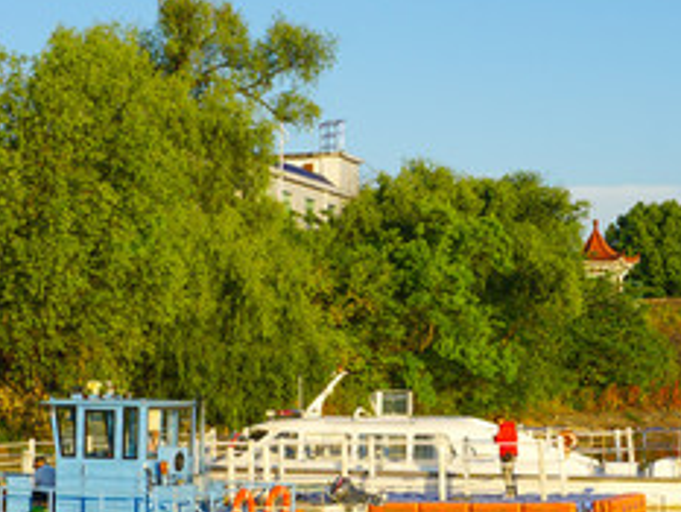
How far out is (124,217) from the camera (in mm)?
51496

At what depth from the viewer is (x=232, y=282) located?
175 ft

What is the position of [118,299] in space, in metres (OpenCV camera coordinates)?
(-6.78, 1.35, 49.68)

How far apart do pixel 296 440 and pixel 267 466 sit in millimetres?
1387

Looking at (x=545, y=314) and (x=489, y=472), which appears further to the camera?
(x=545, y=314)

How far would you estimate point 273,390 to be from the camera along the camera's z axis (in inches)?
2150

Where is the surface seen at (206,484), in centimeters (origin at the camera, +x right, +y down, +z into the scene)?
(-334, 569, 4032)

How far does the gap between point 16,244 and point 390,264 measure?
1015 inches

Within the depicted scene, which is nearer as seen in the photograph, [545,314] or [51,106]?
[51,106]

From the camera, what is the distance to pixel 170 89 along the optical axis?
56.9 metres

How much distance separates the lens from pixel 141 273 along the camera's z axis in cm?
5048

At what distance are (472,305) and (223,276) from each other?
21917mm

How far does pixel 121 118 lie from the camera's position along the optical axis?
178 feet

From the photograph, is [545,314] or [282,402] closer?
[282,402]

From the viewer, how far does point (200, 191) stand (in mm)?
59973

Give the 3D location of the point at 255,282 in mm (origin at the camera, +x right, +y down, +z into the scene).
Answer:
(-2778, 870, 53233)

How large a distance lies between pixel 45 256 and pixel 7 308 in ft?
7.29

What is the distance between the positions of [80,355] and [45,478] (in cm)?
965

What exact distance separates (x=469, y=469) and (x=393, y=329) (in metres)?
23.3

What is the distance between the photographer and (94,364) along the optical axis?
5089cm

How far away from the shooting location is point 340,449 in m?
49.8
